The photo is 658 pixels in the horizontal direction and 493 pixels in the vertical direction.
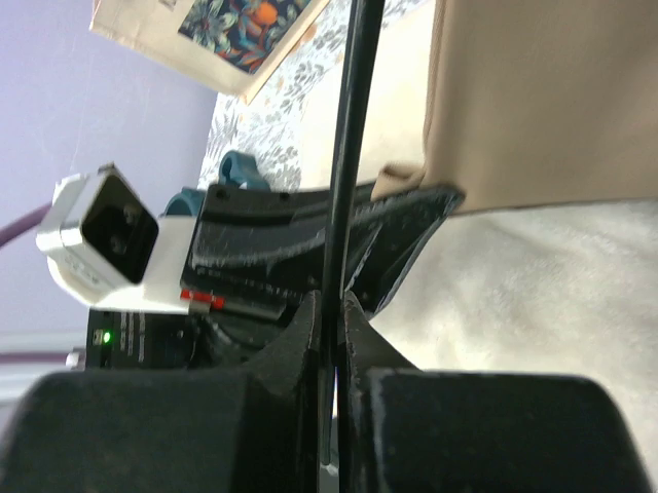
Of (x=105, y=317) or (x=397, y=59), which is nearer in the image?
(x=105, y=317)

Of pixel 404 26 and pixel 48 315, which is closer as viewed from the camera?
pixel 404 26

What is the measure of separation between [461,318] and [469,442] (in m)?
0.234

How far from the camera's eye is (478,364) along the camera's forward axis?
0.787 feet

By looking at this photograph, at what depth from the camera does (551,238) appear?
235 mm

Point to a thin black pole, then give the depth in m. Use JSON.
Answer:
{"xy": [345, 154], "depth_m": 0.083}

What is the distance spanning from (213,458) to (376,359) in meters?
0.054

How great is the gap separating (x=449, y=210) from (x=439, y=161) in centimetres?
2.1

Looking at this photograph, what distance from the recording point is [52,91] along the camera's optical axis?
2.215 feet

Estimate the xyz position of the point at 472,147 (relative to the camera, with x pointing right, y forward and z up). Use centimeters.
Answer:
(5.9, 17.1, 4.4)

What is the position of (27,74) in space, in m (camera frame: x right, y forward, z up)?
(-0.499, 0.649, 0.288)

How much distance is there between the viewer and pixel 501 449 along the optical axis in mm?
30

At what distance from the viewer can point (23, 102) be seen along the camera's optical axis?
0.651 m

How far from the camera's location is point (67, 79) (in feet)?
2.251

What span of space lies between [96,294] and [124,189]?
51 mm

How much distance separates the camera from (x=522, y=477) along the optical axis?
29 mm

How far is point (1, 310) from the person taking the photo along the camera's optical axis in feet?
2.184
